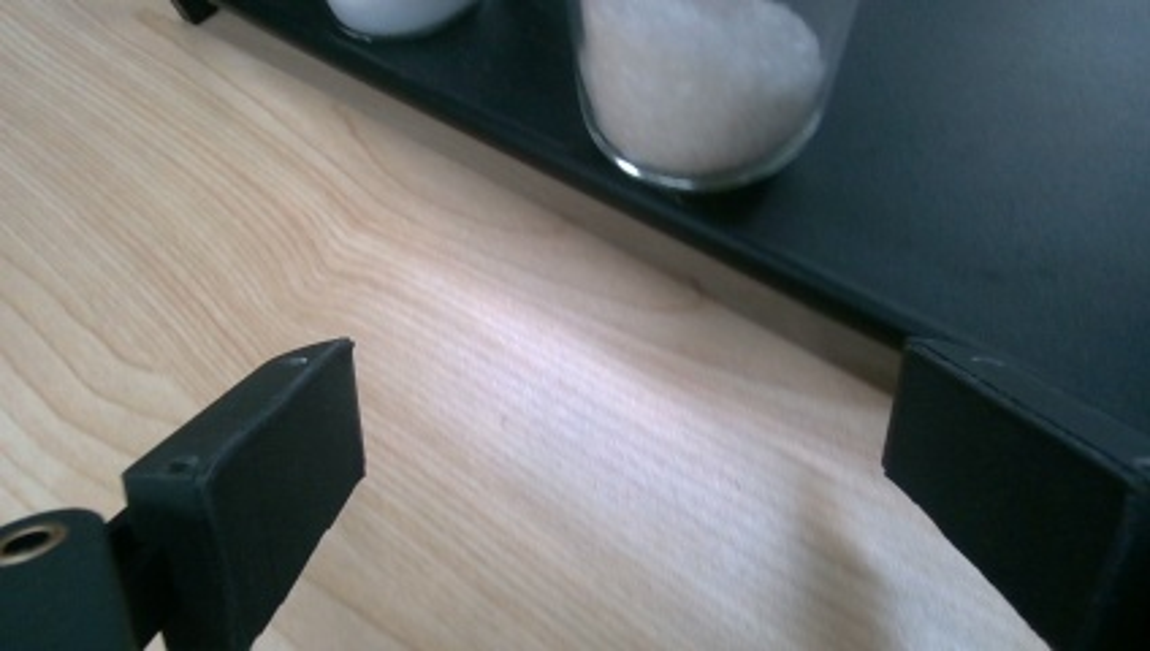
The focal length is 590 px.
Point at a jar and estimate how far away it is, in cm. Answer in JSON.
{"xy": [703, 71], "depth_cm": 11.4}
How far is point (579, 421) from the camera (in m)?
0.134
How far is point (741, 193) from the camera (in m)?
0.143
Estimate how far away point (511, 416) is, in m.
0.136
